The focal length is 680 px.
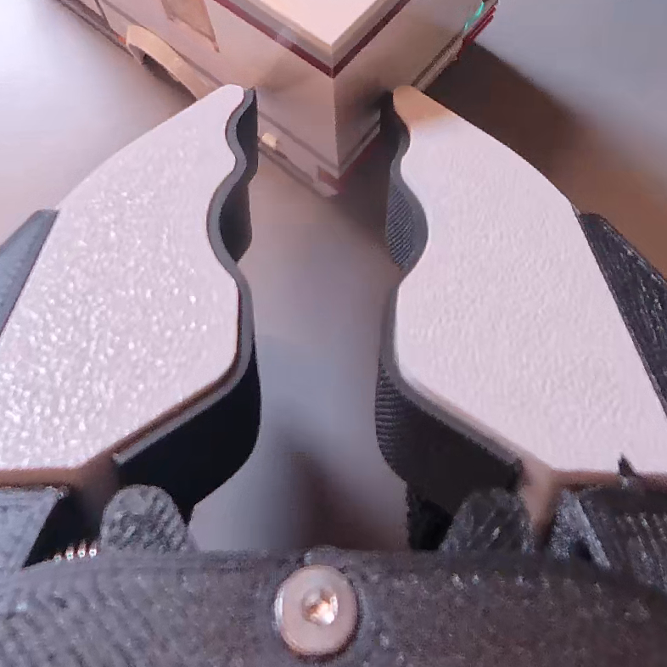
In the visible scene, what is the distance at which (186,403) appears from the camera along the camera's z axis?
0.073 m

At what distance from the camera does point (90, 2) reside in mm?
159

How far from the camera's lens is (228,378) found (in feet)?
0.247

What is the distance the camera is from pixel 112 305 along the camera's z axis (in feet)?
0.267

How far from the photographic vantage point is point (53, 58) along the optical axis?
179 millimetres

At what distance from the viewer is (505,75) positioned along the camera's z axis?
0.572 ft

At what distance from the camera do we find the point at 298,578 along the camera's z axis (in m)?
0.059

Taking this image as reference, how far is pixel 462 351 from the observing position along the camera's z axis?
0.078 meters

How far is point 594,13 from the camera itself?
178 millimetres
